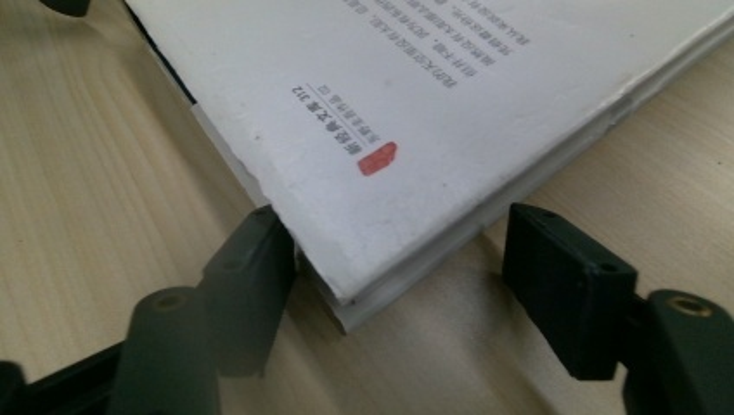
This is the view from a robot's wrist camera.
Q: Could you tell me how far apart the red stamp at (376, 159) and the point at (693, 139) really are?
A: Straight line: 0.123 meters.
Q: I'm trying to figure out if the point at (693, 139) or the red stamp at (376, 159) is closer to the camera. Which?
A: The red stamp at (376, 159).
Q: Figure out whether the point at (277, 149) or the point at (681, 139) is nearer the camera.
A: the point at (277, 149)
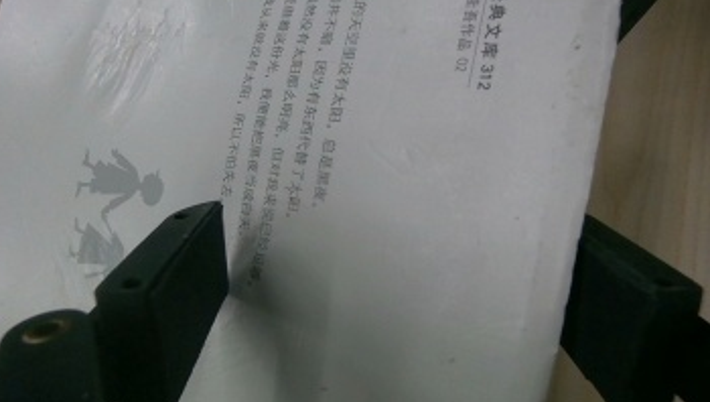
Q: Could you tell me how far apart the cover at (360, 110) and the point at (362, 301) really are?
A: Straight line: 0.037 meters.
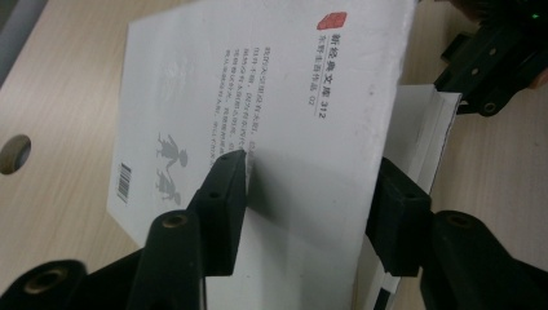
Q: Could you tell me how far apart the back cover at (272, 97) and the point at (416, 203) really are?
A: Straight line: 0.059 meters.
